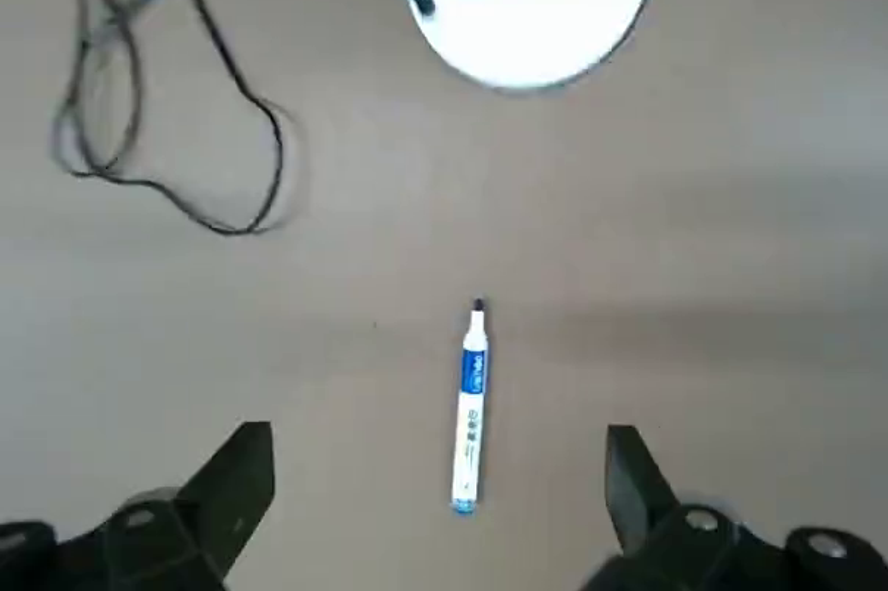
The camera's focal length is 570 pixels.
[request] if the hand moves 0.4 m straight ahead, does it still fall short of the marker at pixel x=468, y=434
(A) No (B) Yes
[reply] (A) No
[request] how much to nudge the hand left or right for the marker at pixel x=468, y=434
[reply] 0.002 m right
